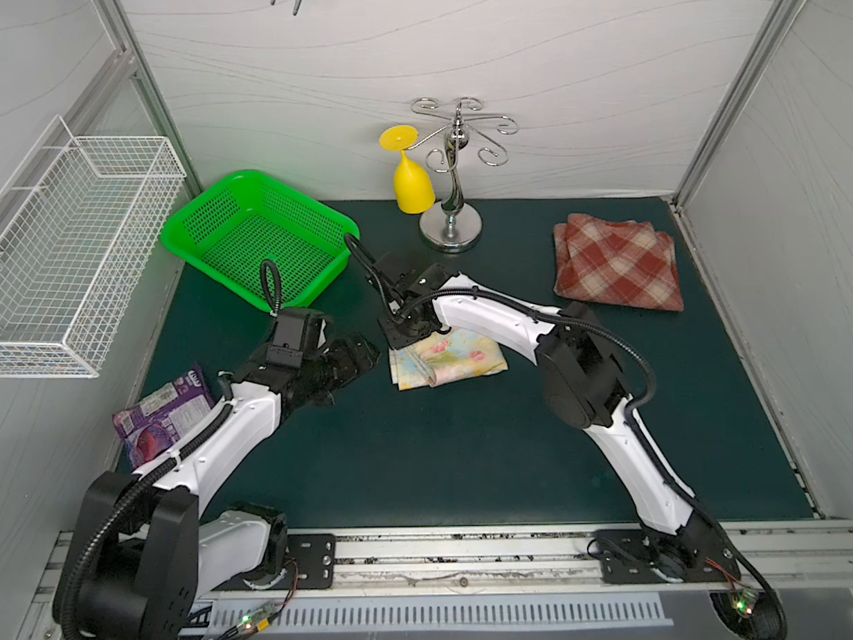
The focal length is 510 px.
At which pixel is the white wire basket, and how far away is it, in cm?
(86, 219), 76.9 cm
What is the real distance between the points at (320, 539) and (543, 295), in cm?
60.8
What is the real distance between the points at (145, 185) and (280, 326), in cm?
27.7
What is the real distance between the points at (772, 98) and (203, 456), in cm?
111.0
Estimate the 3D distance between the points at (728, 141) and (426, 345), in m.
0.805
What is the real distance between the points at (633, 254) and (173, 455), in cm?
94.8
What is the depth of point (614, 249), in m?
1.112
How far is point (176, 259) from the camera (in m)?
1.021
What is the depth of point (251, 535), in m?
0.612
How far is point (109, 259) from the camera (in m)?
0.626
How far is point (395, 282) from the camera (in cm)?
78.8
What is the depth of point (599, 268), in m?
1.064
